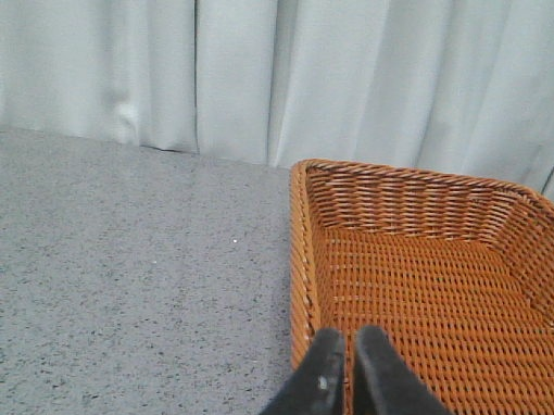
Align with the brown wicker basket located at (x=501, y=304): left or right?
right

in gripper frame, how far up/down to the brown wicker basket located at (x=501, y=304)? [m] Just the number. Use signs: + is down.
0.128

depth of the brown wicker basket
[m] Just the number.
0.429

